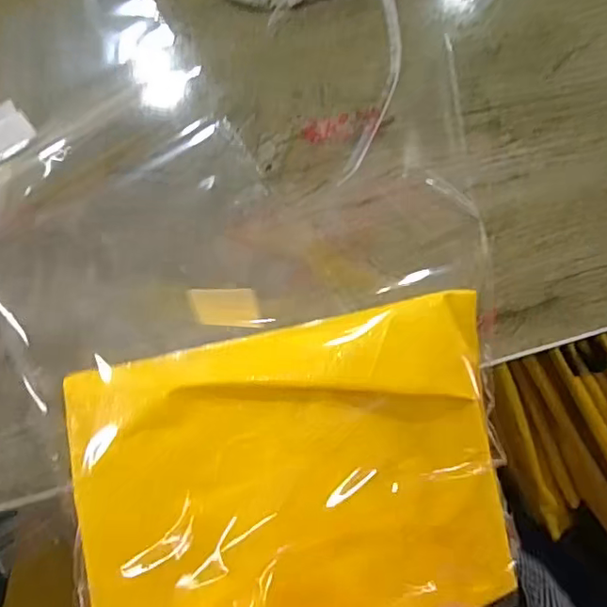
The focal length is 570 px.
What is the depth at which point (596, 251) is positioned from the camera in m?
0.45

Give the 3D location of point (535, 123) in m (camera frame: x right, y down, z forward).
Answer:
(0.194, -0.150, 0.476)

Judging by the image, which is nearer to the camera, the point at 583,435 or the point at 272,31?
the point at 272,31

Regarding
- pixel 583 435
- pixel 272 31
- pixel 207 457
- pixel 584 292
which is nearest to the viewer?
pixel 207 457

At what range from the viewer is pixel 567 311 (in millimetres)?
432

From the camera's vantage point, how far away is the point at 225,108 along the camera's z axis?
18.21 inches

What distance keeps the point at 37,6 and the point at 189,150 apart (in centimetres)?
20.4

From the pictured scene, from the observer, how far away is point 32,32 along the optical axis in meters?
0.48

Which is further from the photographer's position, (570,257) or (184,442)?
(570,257)

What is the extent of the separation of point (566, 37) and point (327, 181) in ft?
0.83

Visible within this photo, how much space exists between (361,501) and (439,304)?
11.1 cm

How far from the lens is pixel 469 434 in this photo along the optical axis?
1.010 feet

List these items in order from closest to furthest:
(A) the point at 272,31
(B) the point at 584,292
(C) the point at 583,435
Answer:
(B) the point at 584,292, (A) the point at 272,31, (C) the point at 583,435

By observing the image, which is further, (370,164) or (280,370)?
(370,164)

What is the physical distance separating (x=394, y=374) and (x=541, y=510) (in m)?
0.57

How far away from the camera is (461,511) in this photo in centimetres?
31.3

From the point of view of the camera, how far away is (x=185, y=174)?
0.45 meters

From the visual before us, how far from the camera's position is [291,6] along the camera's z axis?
49.2cm

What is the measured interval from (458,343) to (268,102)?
270mm

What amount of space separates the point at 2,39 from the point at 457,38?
1.306ft

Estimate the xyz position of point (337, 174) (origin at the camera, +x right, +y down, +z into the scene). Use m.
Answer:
(0.027, -0.103, 0.455)

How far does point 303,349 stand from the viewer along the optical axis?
0.31m

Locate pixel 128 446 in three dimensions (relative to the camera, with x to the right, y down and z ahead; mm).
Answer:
(-90, 74, 296)
